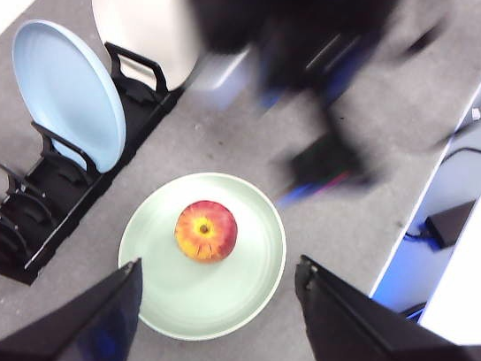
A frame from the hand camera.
1. What's the left-right, up-down, front-back correction to get the jaws on the green plate seen at [194, 301]? Roughly is fine.
Left by 3 cm, down by 21 cm, forward by 27 cm
2. Distance, please: fingertips to the apple seen at [207, 227]. Roughly is fine.
32 cm
